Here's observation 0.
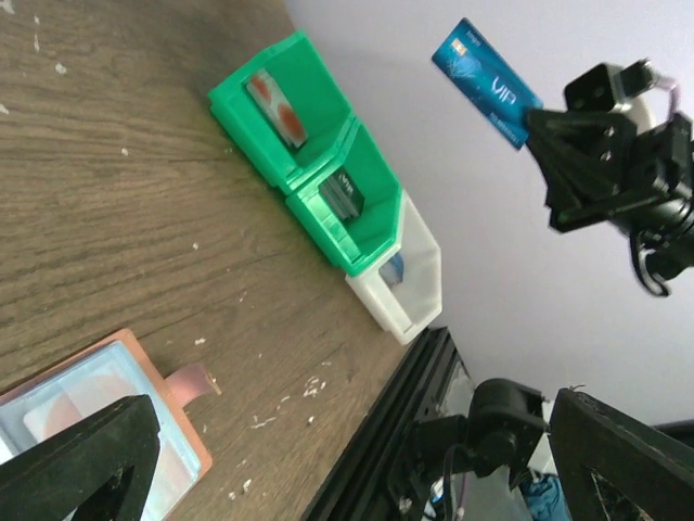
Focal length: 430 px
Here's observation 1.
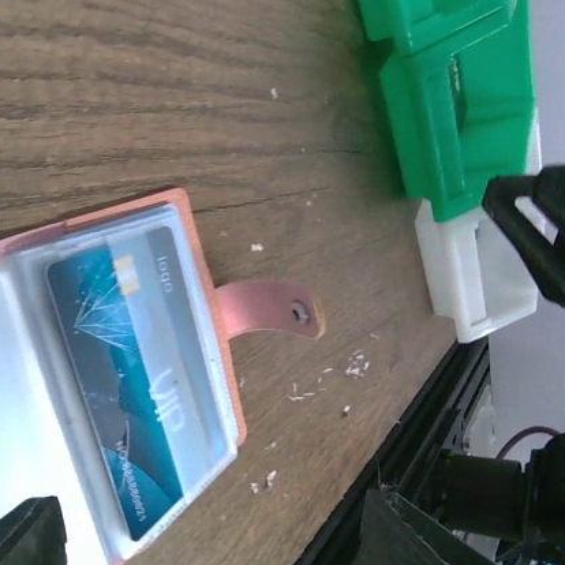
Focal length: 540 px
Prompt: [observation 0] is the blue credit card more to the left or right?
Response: right

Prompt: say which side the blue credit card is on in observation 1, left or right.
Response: left

